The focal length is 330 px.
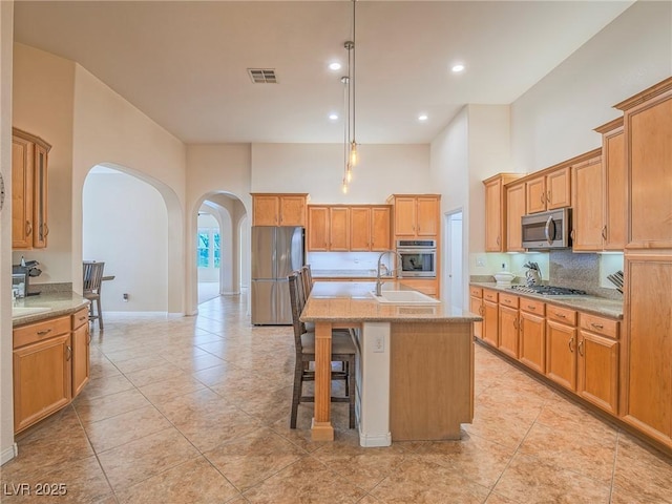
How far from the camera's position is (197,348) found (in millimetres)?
4430

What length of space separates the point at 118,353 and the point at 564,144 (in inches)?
231

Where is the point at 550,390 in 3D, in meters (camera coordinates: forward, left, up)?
(3.11, -2.02, -1.30)

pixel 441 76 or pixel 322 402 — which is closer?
pixel 322 402

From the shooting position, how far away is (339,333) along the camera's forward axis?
2.92m

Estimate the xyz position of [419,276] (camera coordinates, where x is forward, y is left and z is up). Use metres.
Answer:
(5.66, -1.43, -0.42)

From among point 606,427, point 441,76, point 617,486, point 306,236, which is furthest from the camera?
point 306,236

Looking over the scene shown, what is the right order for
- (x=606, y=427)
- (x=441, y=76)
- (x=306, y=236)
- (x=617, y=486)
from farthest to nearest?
(x=306, y=236) > (x=441, y=76) > (x=606, y=427) > (x=617, y=486)

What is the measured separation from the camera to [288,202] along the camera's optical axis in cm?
580

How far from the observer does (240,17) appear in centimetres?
290

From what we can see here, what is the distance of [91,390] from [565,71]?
5.81 metres

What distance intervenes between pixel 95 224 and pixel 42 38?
406 centimetres

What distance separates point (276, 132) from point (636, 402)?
563 centimetres

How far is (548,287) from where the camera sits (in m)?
3.73

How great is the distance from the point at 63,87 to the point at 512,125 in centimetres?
545

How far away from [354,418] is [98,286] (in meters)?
4.91

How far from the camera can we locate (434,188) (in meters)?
6.12

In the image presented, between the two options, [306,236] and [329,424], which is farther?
[306,236]

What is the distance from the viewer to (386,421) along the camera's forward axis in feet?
7.18

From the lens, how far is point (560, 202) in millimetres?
3379

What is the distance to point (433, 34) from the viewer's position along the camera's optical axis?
3.12 metres

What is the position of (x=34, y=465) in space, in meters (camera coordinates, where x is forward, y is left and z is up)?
(2.00, 1.83, -1.29)
